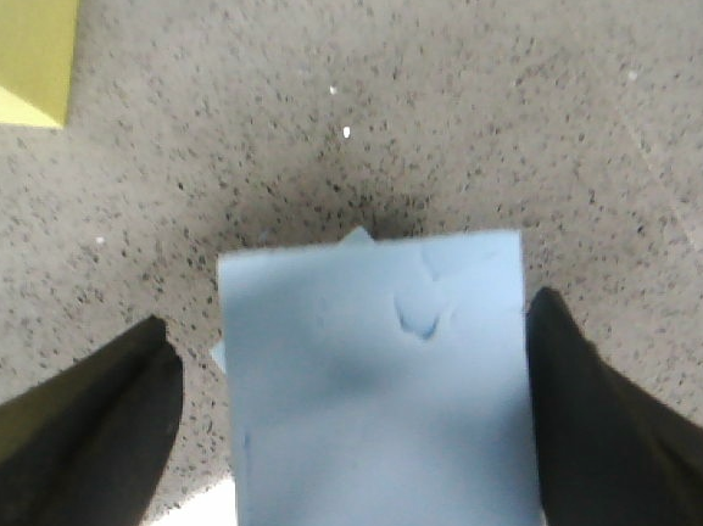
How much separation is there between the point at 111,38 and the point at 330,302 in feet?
0.62

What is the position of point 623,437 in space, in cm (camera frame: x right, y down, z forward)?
(3.6, 2.3, 8.0)

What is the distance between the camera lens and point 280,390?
0.11 metres

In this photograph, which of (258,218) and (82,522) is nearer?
(82,522)

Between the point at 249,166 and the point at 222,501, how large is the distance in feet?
0.42

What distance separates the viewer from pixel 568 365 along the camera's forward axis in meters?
0.10

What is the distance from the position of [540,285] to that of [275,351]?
0.16 metres

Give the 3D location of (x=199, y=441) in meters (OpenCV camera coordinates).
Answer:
(-0.057, 0.067, 0.231)

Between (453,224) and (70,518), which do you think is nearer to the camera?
(70,518)

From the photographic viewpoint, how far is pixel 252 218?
0.776ft

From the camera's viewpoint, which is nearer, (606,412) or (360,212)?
(606,412)

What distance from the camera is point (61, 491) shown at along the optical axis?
2.92 inches

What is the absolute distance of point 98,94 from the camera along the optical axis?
237mm

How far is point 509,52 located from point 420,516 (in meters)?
0.20

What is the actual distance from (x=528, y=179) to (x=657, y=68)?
0.242ft

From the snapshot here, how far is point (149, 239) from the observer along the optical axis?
0.23m

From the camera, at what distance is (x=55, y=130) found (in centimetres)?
23.6

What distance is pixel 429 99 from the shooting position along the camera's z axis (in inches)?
9.54

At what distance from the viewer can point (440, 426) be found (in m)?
0.11

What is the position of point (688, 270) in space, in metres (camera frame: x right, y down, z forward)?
(0.137, 0.003, 0.242)
